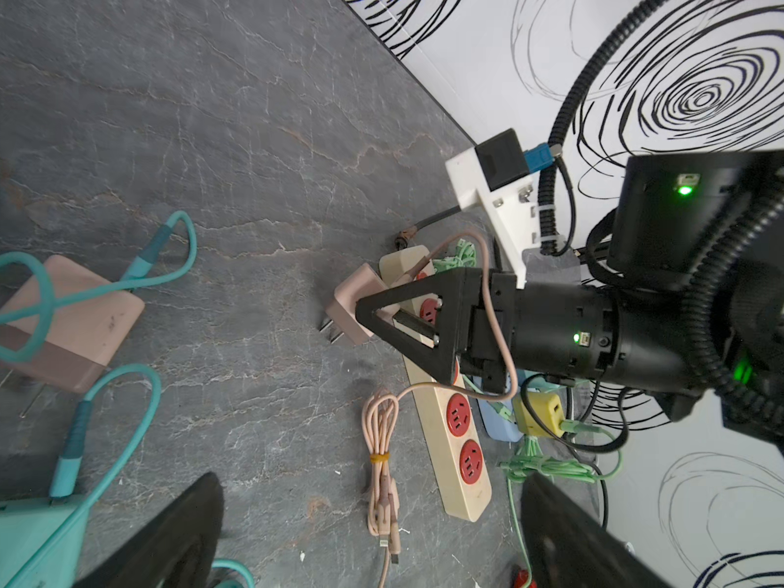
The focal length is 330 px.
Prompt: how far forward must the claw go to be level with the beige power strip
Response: 15.2 cm.

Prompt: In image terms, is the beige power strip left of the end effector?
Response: No.

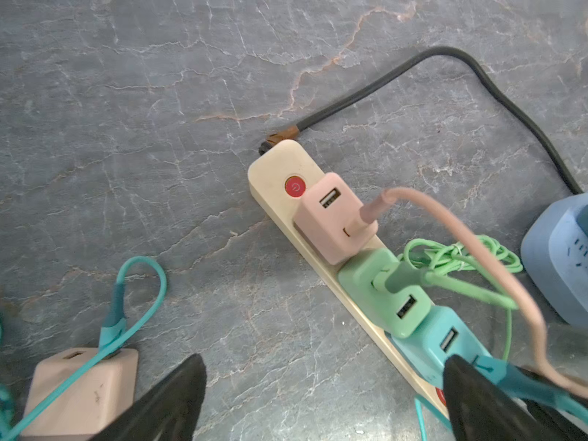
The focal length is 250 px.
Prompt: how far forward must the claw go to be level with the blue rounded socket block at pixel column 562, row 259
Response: 11.3 cm.

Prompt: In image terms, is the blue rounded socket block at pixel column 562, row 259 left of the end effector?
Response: No.

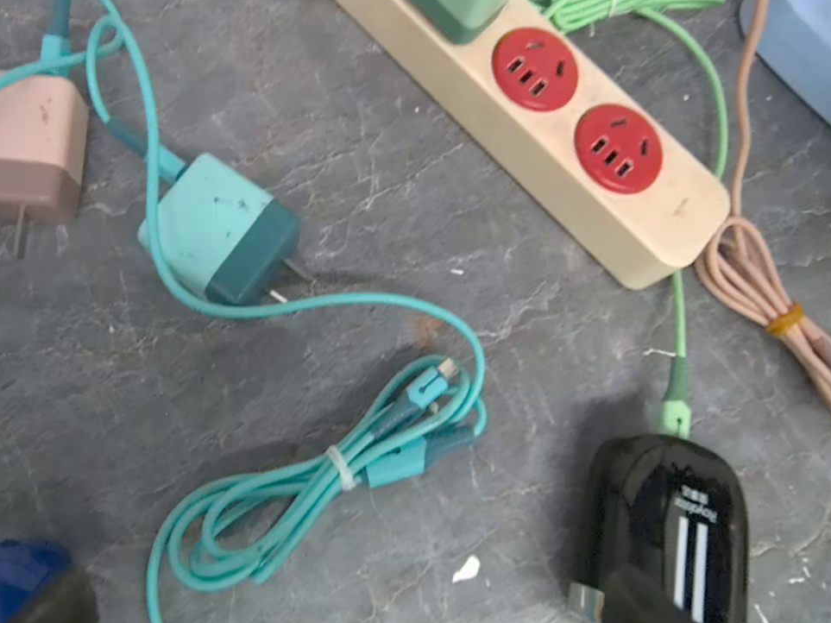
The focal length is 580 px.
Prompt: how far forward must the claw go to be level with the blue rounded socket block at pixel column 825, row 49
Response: 22.1 cm.

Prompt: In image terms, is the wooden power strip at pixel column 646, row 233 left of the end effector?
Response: No.

